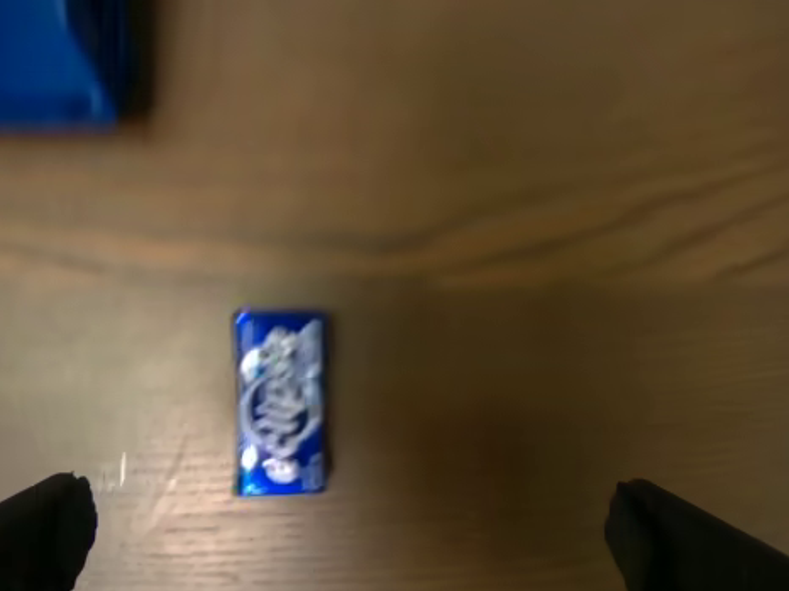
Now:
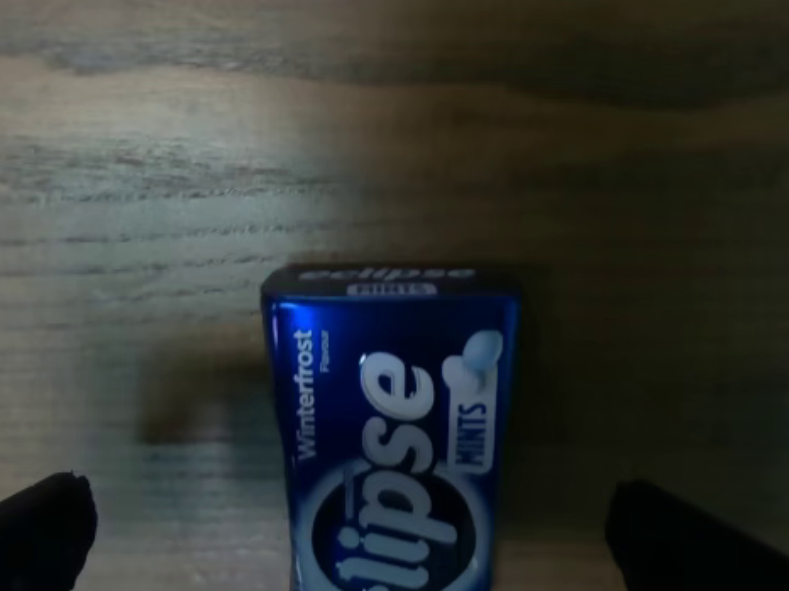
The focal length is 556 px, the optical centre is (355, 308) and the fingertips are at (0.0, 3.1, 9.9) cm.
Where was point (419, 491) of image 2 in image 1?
[288, 387]
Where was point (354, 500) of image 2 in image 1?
[262, 392]
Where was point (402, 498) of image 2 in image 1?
[281, 391]
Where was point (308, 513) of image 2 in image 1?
[245, 397]
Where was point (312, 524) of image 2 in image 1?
[246, 403]
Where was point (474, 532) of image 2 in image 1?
[314, 405]
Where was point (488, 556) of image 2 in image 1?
[322, 419]
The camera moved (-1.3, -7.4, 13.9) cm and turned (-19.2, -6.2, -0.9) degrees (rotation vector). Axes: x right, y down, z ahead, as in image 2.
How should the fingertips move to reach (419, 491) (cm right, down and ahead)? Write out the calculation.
Match in image 1: (288, 387)
Lens distortion: small
Without the rotation = (288, 387) rotated by (19.2, 6.2, 0.9) degrees = (349, 198)
Shift in y = 198 - 491 = -293 px
Pixels from centre = 198 - 308 = -110 px
Depth = (focal length * move down - pixels from centre * move ahead) / shift = (556 * (-7.4) - (-110) * 13.9) / (-293) = (-4114.4 - (-1529)) / (-293) = -2585.4 / (-293) = 8.8 cm
Right of the camera = (x - centre x) * depth / focal length = (419 - 355) * 8.8 / 556 = 1.0 cm
Down from the camera = (y - centre y) * depth / focal length = (491 - 308) * 8.8 / 556 = 2.9 cm
From the fingertips = (right, down, depth) - fingertips = (1.0, 2.9, 8.8) - (0.0, 3.1, 9.9) = (1.0, -0.2, -1.1) cm
Between the fingers? yes
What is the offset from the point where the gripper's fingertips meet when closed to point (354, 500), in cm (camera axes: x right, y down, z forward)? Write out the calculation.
Match in image 1: (262, 392)
Lens distortion: small
Without the rotation = (262, 392) rotated by (19.2, 6.2, 0.9) degrees = (323, 203)
Shift in y = 203 - 500 = -297 px
Pixels from centre = 203 - 308 = -105 px
Depth = (focal length * move down - pixels from centre * move ahead) / shift = (556 * (-7.4) - (-105) * 13.9) / (-297) = (-4114.4 - (-1459.5)) / (-297) = -2654.9 / (-297) = 8.9 cm
Right of the camera = (x - centre x) * depth / focal length = (354 - 355) * 8.9 / 556 = 0.0 cm
Down from the camera = (y - centre y) * depth / focal length = (500 - 308) * 8.9 / 556 = 3.1 cm
From the fingertips = (right, down, depth) - fingertips = (0.0, 3.1, 8.9) - (0.0, 3.1, 9.9) = (0.0, 0.0, -1.0) cm
Between the fingers? yes
